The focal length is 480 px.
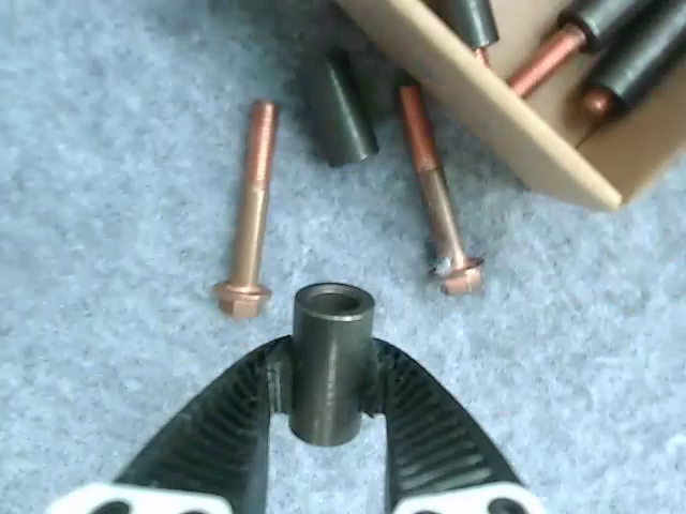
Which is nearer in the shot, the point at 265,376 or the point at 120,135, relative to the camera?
the point at 265,376

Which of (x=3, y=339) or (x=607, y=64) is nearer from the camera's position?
(x=607, y=64)

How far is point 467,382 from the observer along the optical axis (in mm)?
194

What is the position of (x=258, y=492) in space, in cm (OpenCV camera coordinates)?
(-1.7, 4.1, 8.5)

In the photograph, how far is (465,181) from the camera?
17.4 centimetres

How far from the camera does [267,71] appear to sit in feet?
0.532

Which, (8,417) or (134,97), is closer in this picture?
(134,97)

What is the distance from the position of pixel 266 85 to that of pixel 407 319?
0.325 feet

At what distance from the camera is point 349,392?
0.112m

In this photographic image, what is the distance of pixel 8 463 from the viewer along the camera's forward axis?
19.5cm

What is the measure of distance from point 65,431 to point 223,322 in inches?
3.11

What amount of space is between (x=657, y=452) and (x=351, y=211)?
6.60 inches

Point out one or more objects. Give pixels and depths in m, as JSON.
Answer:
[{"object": "loose sleeve", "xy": [340, 108], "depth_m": 0.152}, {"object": "cardboard box", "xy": [504, 102], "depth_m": 0.118}, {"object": "dark sleeve", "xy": [331, 321], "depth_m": 0.105}]

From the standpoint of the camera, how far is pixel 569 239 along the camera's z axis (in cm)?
18.1

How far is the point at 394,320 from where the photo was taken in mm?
186

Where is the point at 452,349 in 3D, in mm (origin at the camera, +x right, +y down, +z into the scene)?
(38, 36, 190)

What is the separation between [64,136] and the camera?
0.165 meters

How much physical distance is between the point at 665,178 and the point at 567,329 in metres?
0.066
